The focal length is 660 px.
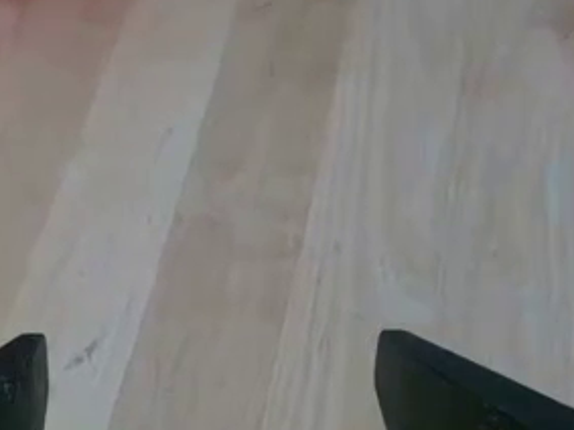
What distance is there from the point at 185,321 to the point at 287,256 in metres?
0.043

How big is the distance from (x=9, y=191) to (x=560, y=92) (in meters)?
0.215

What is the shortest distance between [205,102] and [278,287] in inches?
3.31

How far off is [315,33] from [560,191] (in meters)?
0.112

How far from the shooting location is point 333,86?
274mm

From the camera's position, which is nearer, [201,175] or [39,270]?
[39,270]

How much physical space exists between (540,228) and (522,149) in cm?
3.3

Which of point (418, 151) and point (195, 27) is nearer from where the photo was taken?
point (418, 151)

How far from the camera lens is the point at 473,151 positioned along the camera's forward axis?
263mm

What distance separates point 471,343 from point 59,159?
0.162 metres

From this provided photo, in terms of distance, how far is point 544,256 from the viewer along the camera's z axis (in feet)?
0.802

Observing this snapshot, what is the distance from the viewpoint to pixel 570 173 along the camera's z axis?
0.261 m

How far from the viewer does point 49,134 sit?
254 mm

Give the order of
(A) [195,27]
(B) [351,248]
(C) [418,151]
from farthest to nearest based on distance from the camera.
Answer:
1. (A) [195,27]
2. (C) [418,151]
3. (B) [351,248]

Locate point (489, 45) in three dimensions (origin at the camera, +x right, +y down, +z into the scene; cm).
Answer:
(7.8, -6.7, 28.7)

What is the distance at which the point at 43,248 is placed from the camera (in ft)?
0.758

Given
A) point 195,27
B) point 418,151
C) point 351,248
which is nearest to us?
point 351,248

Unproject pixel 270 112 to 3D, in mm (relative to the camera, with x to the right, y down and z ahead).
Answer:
(-8, -40, 265)

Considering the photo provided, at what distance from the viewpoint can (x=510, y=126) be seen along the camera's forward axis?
0.269 m

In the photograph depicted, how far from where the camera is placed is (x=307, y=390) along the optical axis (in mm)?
216

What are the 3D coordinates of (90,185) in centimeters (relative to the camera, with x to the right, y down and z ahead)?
(-7.6, -1.2, 24.5)

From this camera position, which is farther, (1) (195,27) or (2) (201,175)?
(1) (195,27)

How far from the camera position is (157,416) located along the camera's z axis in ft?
0.678
